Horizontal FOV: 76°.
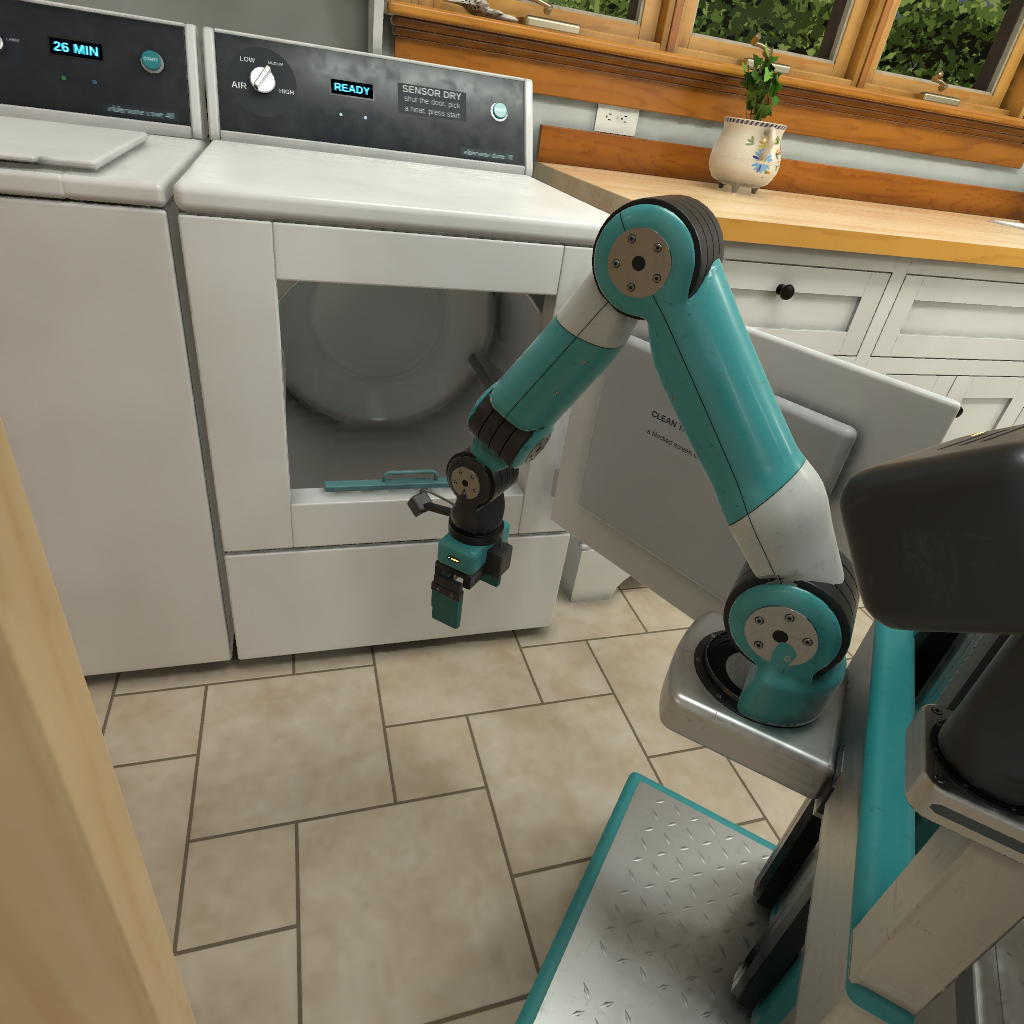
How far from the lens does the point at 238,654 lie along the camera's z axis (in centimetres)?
131.1

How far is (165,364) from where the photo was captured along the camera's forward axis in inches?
38.18

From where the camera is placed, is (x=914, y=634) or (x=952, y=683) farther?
(x=914, y=634)

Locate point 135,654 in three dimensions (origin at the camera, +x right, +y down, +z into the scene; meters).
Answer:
(-0.720, 0.273, 1.242)

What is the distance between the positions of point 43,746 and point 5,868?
0.272 ft

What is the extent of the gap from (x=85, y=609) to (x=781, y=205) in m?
1.691

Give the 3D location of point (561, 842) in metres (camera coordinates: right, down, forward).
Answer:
(0.085, 0.567, 1.114)

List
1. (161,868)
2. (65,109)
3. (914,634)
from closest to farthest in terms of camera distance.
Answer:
(914,634) < (161,868) < (65,109)

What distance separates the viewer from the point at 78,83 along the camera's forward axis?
121.3 centimetres

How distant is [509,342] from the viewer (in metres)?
1.527

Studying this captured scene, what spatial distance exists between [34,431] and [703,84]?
169.9 centimetres

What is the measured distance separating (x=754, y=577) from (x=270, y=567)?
0.917 meters

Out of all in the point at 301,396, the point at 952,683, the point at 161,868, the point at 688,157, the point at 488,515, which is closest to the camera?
the point at 952,683

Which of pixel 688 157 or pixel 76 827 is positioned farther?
pixel 688 157

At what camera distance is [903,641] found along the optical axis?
0.640 meters

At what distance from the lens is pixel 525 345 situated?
1411mm

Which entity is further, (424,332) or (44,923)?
(424,332)

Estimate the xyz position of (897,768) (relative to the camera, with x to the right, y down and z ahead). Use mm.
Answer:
(301, 200, 507)

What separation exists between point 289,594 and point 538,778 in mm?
591

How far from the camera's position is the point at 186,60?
126.2cm

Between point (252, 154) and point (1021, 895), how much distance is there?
4.579ft

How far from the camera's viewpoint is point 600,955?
845mm

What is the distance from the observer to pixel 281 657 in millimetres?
1379
